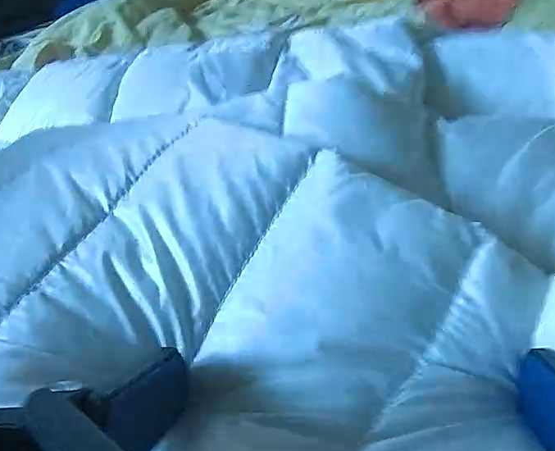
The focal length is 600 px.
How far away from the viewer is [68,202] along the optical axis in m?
0.180

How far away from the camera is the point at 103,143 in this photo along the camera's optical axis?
0.202 meters

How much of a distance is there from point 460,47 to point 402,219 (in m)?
0.138

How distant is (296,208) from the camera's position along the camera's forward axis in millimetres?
162

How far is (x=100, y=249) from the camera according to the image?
6.38 inches

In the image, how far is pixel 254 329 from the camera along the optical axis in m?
0.141

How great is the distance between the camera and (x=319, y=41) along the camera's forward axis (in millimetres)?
271

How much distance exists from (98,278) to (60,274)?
0.012 m

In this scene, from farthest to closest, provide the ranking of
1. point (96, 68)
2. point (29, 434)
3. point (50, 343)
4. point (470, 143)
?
point (96, 68), point (470, 143), point (50, 343), point (29, 434)

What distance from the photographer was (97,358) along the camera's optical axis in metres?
0.140

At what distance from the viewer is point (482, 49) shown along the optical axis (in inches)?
10.00

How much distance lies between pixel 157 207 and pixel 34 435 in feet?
0.314

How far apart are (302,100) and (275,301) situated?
3.39 inches

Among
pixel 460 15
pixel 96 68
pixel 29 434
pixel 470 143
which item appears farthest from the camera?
pixel 460 15

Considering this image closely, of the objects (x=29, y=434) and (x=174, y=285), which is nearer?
(x=29, y=434)

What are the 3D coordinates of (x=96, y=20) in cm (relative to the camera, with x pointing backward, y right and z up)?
(-48.3, -15.8, 17.2)

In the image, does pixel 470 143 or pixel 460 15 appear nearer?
pixel 470 143

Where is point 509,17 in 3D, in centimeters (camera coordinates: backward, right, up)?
(-35.9, 14.8, 13.6)

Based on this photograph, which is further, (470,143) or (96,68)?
(96,68)

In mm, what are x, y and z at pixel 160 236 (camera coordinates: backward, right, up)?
(-163, -32, -3)

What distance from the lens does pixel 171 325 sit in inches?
5.79
